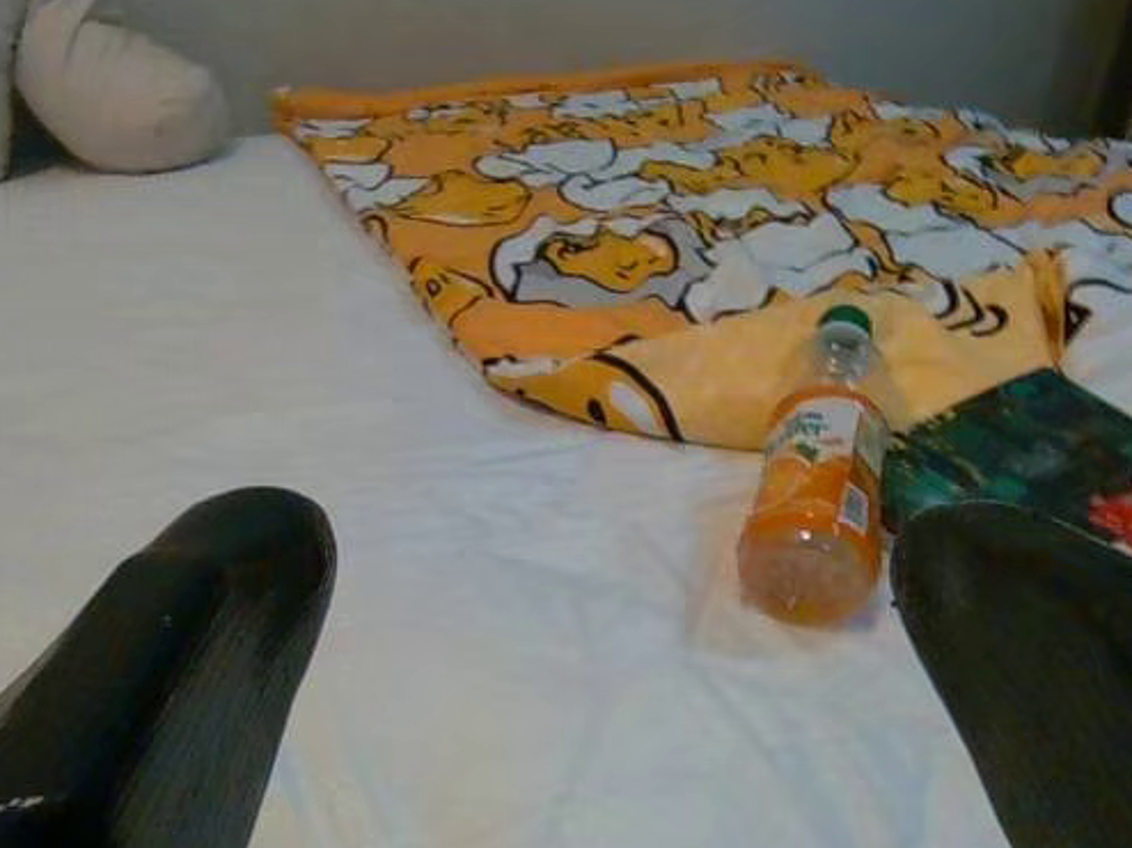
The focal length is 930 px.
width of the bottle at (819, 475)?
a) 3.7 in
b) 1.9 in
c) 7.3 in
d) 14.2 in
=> b)
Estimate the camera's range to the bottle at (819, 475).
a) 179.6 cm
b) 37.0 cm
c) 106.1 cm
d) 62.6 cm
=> b)
